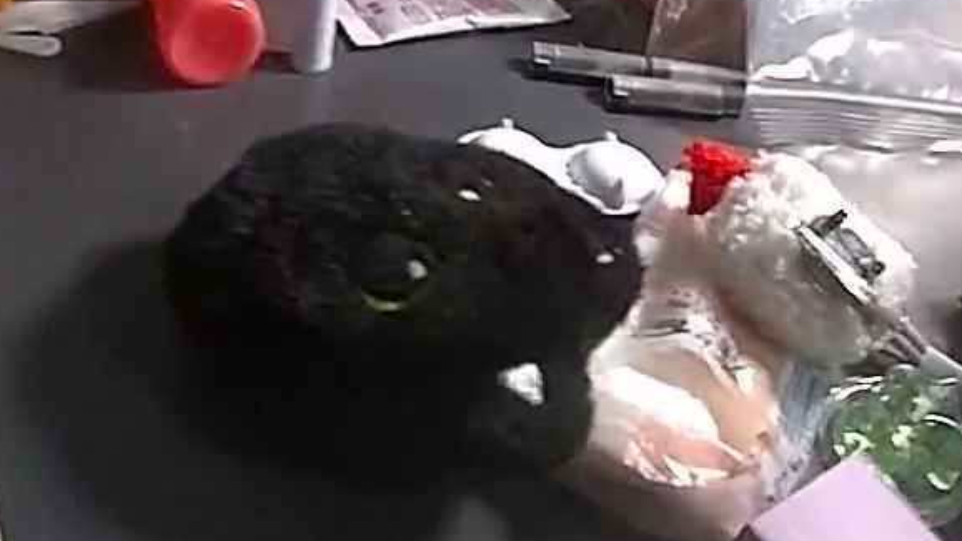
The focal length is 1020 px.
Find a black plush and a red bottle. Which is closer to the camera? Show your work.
Black plush: pixel (358, 283), depth ~ 19.6 cm
Red bottle: pixel (210, 29), depth ~ 28.9 cm
Comparison: 19.6 < 28.9
Answer: black plush
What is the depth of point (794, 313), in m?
0.25
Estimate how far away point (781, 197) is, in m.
0.26
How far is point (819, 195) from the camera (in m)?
0.26
